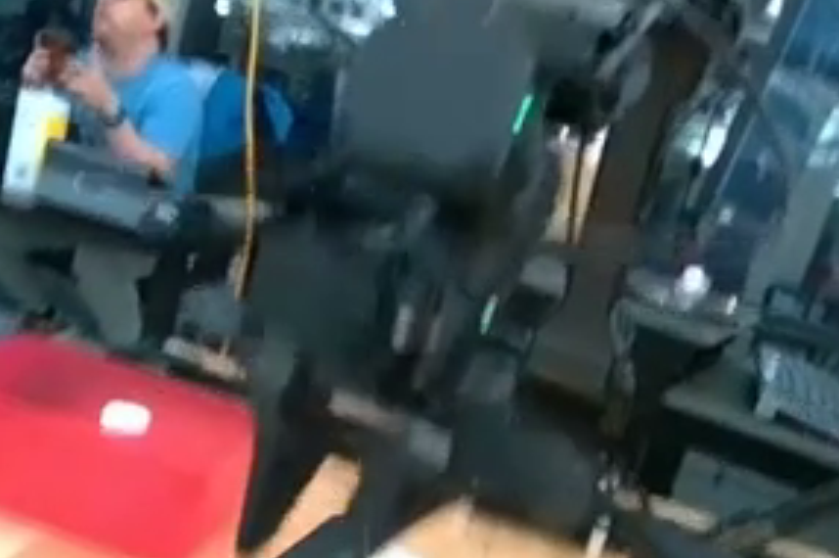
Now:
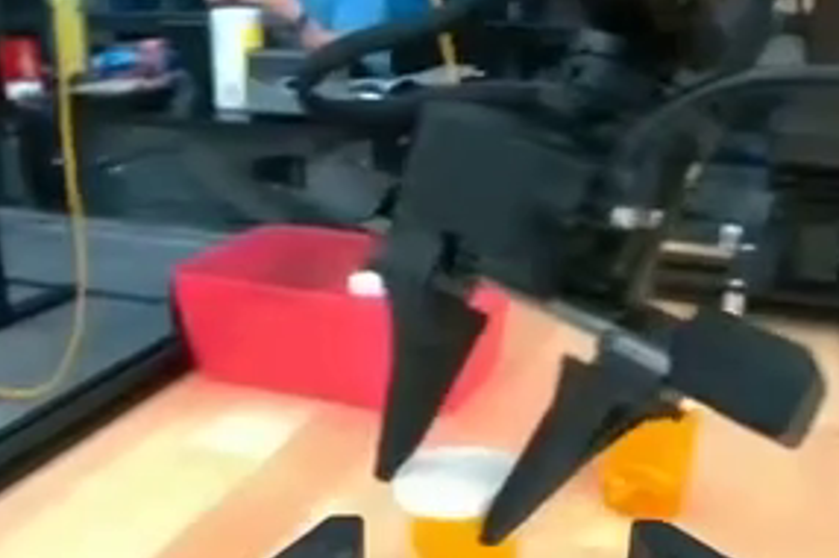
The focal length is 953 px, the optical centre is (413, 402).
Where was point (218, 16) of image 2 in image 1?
[27, 96]
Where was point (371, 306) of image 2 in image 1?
[122, 439]
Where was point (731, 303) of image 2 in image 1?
[462, 504]
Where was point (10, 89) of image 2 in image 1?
out of view
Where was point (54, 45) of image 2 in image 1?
out of view
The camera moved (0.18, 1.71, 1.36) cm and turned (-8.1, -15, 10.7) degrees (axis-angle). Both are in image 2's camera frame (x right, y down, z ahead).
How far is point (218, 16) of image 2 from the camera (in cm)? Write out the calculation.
In image 1: (27, 96)
Lens distortion: small
With the camera's turn undone = (27, 96) rotated by (8.1, 15, -10.7) degrees = (223, 24)
Shift in y = 24 - 16 = 8 px, too small to triangulate
Depth ≈ 220.5 cm
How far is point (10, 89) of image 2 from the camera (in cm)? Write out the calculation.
In image 1: out of view, so can't triangulate
Depth ≈ 239.4 cm
